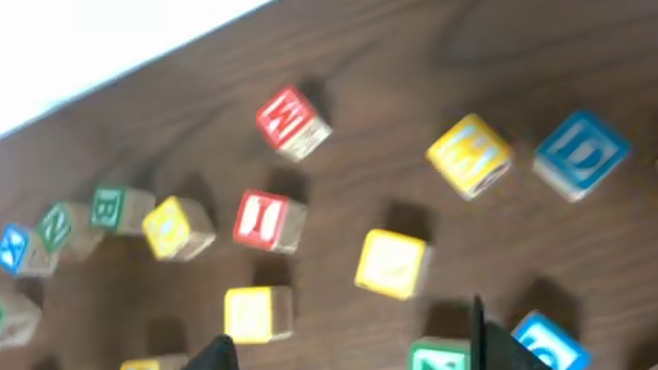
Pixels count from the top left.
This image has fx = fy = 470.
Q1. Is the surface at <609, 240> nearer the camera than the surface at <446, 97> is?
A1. Yes.

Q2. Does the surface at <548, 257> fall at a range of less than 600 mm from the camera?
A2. Yes.

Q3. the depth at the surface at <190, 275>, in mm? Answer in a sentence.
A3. The depth is 327 mm.

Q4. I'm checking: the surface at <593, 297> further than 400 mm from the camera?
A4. No.

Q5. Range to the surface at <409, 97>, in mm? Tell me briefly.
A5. 292 mm or so.

